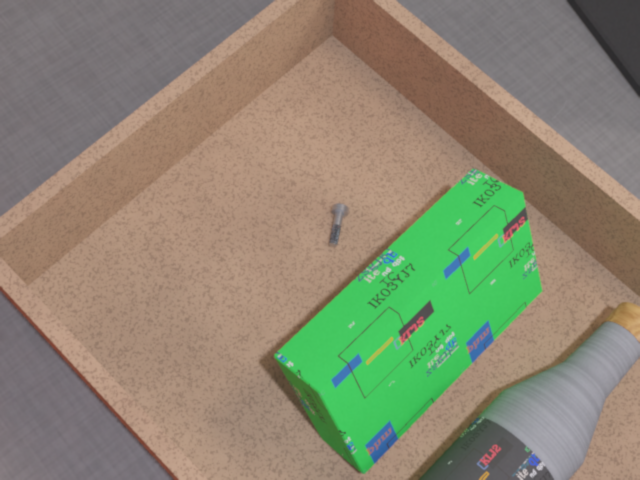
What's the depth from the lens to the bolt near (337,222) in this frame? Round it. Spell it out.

Sixty-two centimetres.

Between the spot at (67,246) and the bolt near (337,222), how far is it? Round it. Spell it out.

Seventeen centimetres.

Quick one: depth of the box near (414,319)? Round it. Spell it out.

Fifty-one centimetres.

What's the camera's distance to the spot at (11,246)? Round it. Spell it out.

Fifty-six centimetres.

